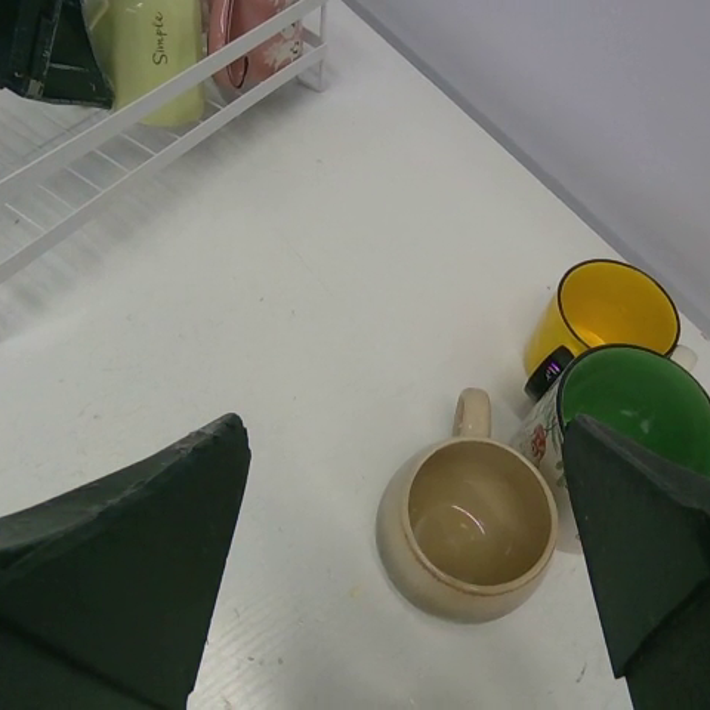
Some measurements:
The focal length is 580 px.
- In the camera view, does sliding the yellow mug at (605, 303) away from the handle at (474, 407) mean moving it right or left?
- Right
- Interpolating halfway from the yellow mug at (605, 303) toward the handle at (474, 407), is the new point to the right or left of where you started?
- Left
- From the camera's view, does putting your hand on the right side of the green mug at (632, 388) and pushing move the green mug at (632, 388) toward the beige mug at (466, 514)?
- Yes
- Would shifting the green mug at (632, 388) a little to the left in the picture bring it closer to the beige mug at (466, 514) there?
- Yes
- If a loop walks image rows from top to bottom, which of the green mug at (632, 388) or the beige mug at (466, 514) does it hit last?
- The beige mug
